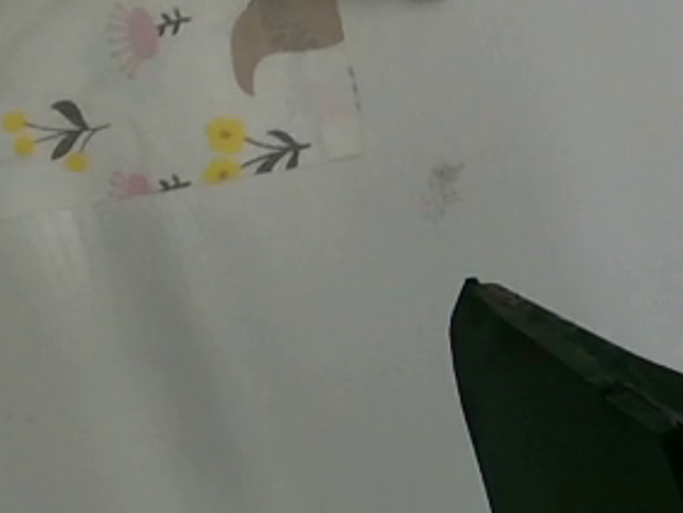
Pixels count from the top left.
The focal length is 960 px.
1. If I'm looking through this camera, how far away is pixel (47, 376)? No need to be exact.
0.32 m, roughly.
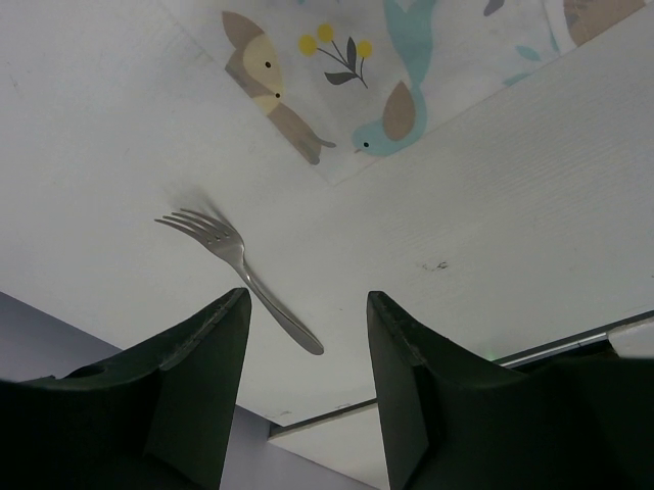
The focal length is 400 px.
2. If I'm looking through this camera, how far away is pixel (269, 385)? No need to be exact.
0.40 m, roughly.
